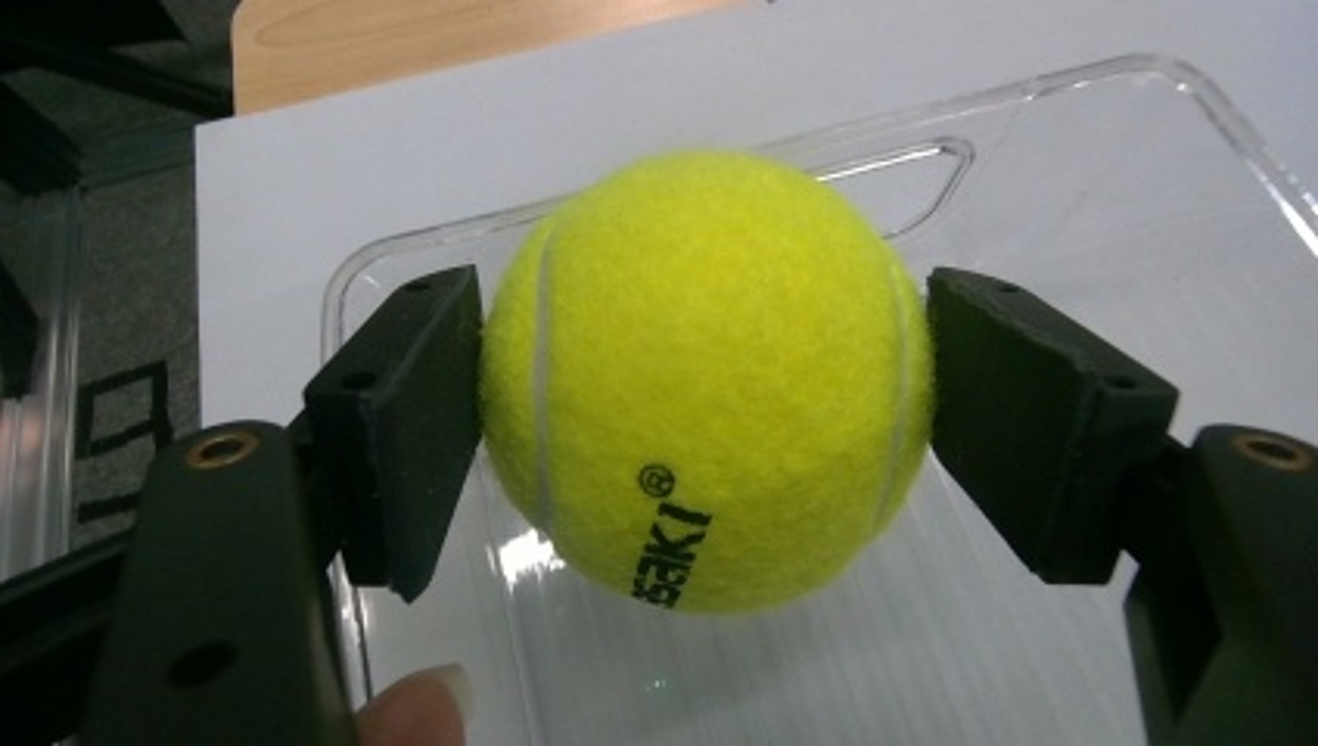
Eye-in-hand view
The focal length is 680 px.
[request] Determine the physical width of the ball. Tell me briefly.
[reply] The breadth of the ball is about 6.5 cm.
